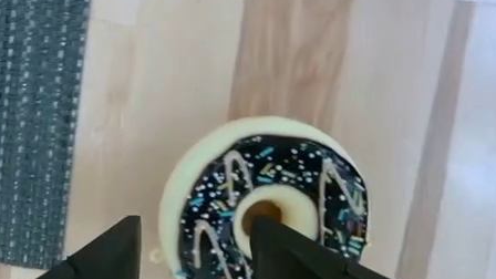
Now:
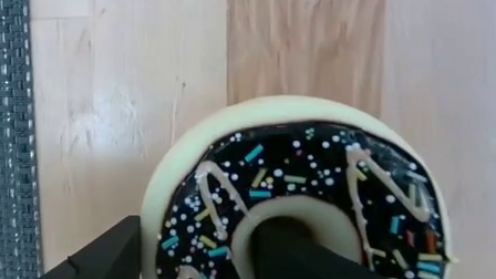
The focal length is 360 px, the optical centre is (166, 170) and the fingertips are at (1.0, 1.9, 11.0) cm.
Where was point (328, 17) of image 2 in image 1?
[306, 60]
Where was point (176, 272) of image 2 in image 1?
[195, 224]
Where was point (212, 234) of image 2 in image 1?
[225, 201]
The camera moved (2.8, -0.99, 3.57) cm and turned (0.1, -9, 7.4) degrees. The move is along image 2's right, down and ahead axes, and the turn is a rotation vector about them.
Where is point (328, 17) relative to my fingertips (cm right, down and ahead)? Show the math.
Same point in image 1: (306, 60)
Lens distortion: small
Corrected for the turn = (306, 60) rotated by (-0.1, 9, -7.4) degrees = (359, 30)
Parallax in x = 359 - 328 = 31 px
Pixels from centre = 359 - 166 = 193 px
Depth = (focal length * move right - pixels from centre * move ahead) / parallax = (360 * 2.8 - 193 * 3.57) / 31 = (1008 - 689.01) / 31 = 318.99 / 31 = 10.3 cm
Right of the camera = (x - centre x) * depth / focal length = (328 - 166) * 10.3 / 360 = 4.6 cm
Down from the camera = (y - centre y) * depth / focal length = (17 - 170) * 10.3 / 360 = -4.4 cm
Offset = (right, down, depth) - fingertips = (4.6, -4.4, 10.3) - (1.0, 1.9, 11.0) = (3.6, -6.3, -0.7) cm
If I closed now, would that point be between the fingertips? no
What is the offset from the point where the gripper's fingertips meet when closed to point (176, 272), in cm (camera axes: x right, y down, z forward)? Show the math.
Same point in image 1: (195, 224)
Lens distortion: small
Corrected for the turn = (195, 224) rotated by (-0.1, 9, -7.4) degrees = (260, 218)
Parallax in x = 260 - 176 = 84 px
Pixels from centre = 260 - 166 = 94 px
Depth = (focal length * move right - pixels from centre * move ahead) / parallax = (360 * 2.8 - 94 * 3.57) / 84 = (1008 - 335.58) / 84 = 672.42 / 84 = 8.0 cm
Right of the camera = (x - centre x) * depth / focal length = (176 - 166) * 8.0 / 360 = 0.2 cm
Down from the camera = (y - centre y) * depth / focal length = (272 - 170) * 8.0 / 360 = 2.3 cm
Offset = (right, down, depth) - fingertips = (0.2, 2.3, 8.0) - (1.0, 1.9, 11.0) = (-0.8, 0.4, -3.0) cm
If I closed now, would that point be between the fingertips? maybe
